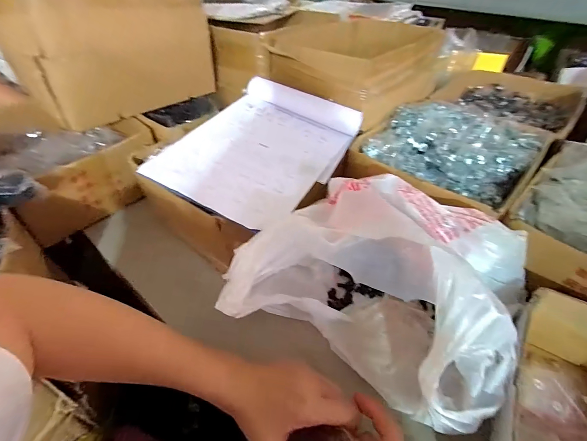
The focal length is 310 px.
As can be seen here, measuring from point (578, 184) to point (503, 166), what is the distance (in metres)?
0.10

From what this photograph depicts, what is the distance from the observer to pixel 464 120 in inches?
24.03

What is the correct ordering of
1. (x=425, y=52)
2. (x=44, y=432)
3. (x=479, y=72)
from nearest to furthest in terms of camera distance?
(x=44, y=432) → (x=425, y=52) → (x=479, y=72)

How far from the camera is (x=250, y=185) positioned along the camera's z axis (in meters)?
0.43

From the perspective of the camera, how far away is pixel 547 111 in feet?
2.58

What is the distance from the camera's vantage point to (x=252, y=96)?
599 millimetres

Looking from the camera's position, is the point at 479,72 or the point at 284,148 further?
the point at 479,72

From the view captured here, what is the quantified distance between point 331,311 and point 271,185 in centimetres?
18.7

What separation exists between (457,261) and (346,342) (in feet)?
0.60

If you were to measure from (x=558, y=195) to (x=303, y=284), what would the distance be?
1.274 feet

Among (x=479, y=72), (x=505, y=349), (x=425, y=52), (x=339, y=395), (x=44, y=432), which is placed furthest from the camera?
(x=479, y=72)

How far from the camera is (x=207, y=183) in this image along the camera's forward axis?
425mm

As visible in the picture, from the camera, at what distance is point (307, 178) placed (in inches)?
18.30

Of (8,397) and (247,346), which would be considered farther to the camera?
(247,346)

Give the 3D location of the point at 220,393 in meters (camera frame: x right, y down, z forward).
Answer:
(-0.072, 0.170, 0.310)

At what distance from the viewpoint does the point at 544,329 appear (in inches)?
15.88

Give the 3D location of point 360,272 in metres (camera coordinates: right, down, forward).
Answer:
(0.069, 0.053, 0.323)

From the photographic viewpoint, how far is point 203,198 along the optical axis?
0.41 meters

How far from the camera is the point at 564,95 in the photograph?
0.79 meters

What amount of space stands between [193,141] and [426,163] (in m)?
0.38

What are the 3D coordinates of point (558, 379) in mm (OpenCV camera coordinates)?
(302, 181, 358)

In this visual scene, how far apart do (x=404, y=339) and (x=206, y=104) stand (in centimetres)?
66.6

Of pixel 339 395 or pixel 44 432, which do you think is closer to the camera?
pixel 339 395
